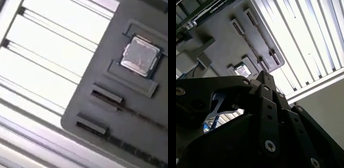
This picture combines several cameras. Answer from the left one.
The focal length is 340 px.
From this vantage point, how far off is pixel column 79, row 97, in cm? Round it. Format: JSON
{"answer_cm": 36}
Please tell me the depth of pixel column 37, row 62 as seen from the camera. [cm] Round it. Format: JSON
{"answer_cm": 38}
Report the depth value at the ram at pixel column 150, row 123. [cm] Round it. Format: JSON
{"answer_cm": 35}
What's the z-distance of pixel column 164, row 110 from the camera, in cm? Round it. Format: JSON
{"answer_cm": 35}
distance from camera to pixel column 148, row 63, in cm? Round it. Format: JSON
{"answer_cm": 34}
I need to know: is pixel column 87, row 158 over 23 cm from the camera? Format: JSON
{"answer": true}
